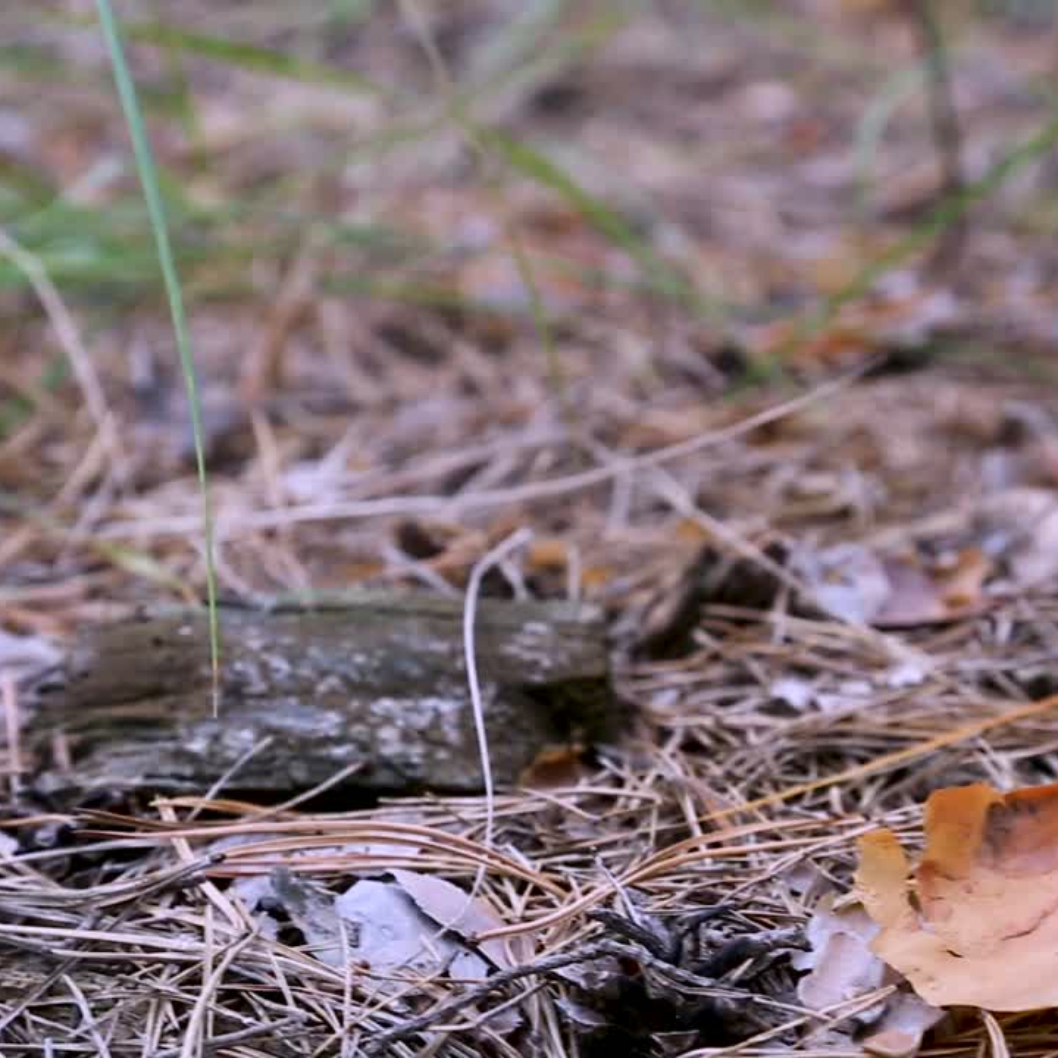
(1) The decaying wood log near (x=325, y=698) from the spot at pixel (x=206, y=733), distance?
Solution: 3cm
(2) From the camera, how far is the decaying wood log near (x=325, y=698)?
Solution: 49cm
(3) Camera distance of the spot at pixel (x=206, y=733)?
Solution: 49cm
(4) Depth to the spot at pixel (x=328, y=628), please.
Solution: 51cm
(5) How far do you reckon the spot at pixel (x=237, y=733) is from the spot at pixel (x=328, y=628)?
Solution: 4cm
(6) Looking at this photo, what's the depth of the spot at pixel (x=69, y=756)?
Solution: 50cm
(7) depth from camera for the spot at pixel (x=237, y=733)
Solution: 48cm
